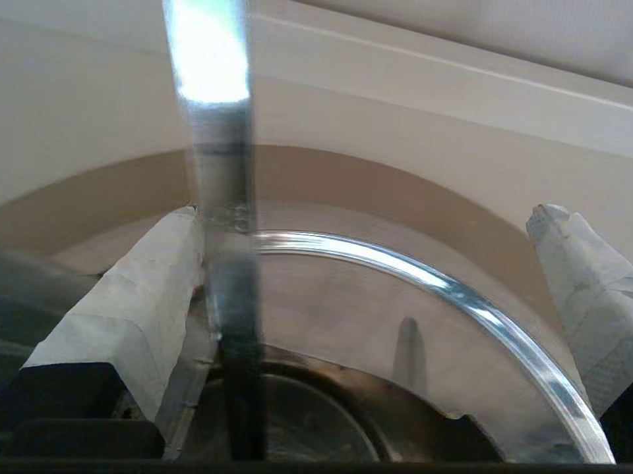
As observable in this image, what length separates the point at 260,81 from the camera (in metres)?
0.207

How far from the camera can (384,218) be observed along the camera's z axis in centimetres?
17.8

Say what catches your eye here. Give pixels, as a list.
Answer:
- lid (356,296)
- dark knob (302,421)
- utensil handle (225,164)

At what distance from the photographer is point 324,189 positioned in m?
0.177

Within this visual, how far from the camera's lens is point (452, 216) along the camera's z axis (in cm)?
18.4
